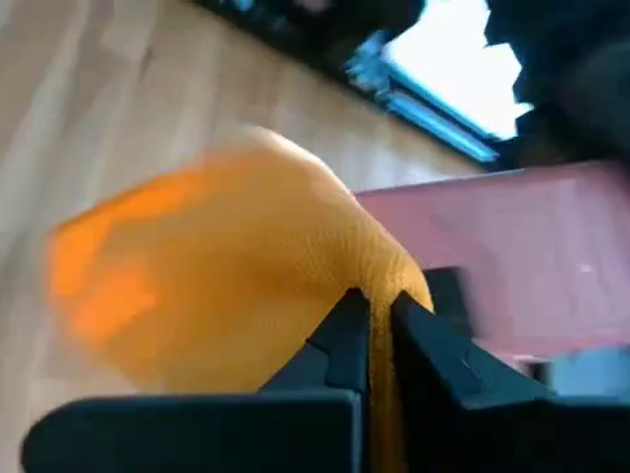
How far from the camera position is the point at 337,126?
48.2 cm

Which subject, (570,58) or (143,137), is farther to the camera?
(143,137)

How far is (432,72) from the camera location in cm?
62.2

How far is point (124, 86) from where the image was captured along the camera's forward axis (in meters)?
0.356

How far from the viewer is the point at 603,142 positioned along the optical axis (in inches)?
6.65

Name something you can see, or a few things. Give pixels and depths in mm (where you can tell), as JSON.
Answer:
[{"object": "cloth", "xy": [369, 292], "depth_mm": 97}, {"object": "slab", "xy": [583, 263]}]

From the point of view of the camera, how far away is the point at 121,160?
336 mm

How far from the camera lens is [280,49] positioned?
1.528ft

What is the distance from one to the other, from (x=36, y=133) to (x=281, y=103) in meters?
0.220

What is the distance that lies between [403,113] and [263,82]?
0.197m

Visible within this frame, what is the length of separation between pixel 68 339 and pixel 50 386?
0.029m

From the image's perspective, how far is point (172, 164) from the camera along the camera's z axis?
357 millimetres

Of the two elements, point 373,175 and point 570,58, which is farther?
point 373,175

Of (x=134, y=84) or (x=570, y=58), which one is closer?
(x=570, y=58)

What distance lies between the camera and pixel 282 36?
45.5 cm

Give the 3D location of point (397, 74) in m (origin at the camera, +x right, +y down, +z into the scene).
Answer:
(0.107, -0.211, 0.548)

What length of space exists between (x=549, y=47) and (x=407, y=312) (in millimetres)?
163

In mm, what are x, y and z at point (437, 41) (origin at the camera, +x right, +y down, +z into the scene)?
(197, -312, 668)
